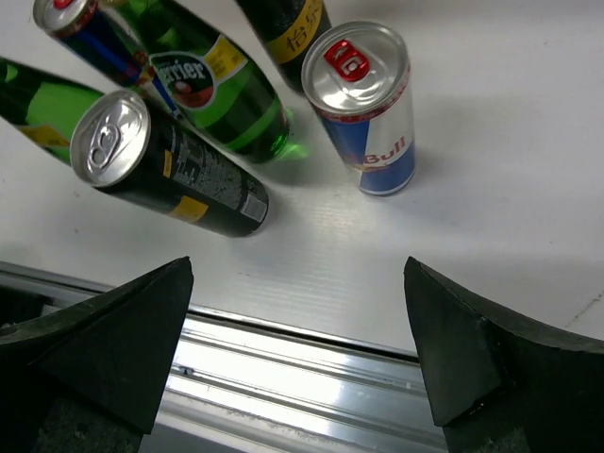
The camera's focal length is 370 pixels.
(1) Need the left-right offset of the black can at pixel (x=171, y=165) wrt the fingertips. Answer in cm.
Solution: 7.2 centimetres to the left
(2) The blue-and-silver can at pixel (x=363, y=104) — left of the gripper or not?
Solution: No
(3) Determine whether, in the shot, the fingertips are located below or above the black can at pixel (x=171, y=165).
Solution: Below
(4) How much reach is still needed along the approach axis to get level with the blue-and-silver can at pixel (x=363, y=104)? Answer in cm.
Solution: 7.7 centimetres
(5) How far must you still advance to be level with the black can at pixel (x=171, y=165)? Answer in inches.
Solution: 2.9 inches
